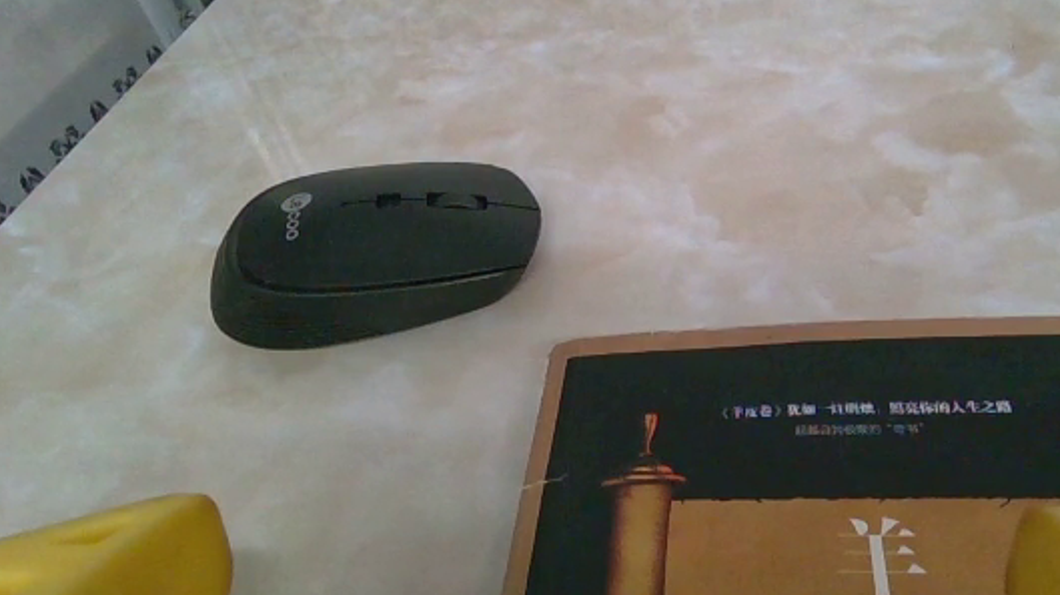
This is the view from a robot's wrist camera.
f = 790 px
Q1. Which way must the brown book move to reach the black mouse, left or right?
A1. Left

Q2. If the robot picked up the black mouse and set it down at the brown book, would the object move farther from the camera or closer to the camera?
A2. Closer

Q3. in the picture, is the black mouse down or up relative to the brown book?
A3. Up

